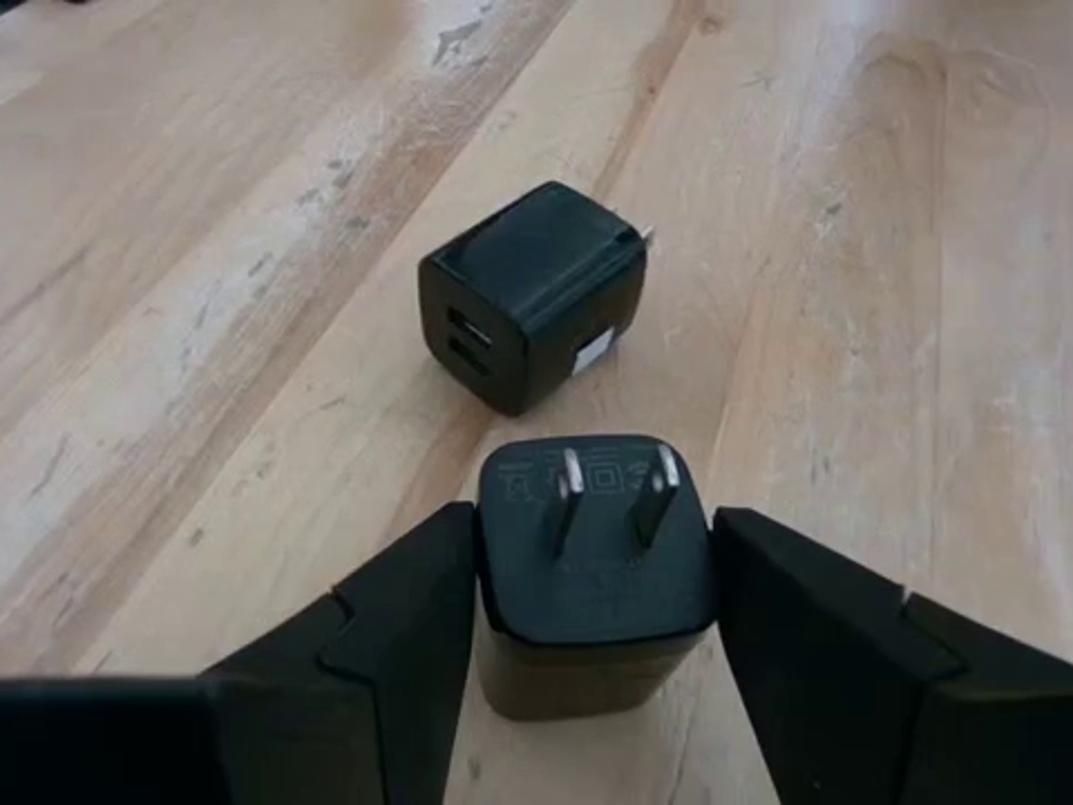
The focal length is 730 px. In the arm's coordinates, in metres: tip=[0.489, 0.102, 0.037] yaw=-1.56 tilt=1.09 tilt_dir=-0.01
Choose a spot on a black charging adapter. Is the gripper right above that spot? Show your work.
Black charging adapter: pixel (595, 562)
Spot straight below the gripper: (586, 535)
Error right in the picture: about 0.000 m
Error up in the picture: about -0.010 m
Picture right, in the arm's axes = (cos(yaw), sin(yaw)) = (cos(-1.56), sin(-1.56)) = (0.011, -1.000)
Picture up, in the arm's axes = (-sin(yaw), cos(yaw)) = (1.000, 0.011)
Move = error right * picture right + error up * picture up = 0.000 * (0.011, -1.000) + (-0.010) * (1.000, 0.011) = (-0.010, 0.000) m
Goal = tip + move = (0.489, 0.102) + (-0.010, 0.000) = (0.479, 0.102) m
Distance to move = sqrt((-0.010)^2 + 0.000^2) = 0.010 m
Lined up (within 0.02 m)? 0.010 < 0.02, so yes
